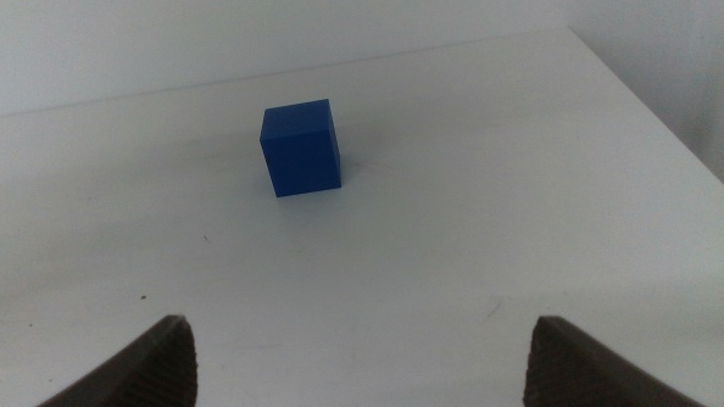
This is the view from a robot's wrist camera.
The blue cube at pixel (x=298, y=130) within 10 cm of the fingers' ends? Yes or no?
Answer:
no
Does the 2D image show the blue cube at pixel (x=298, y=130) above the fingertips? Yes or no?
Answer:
yes
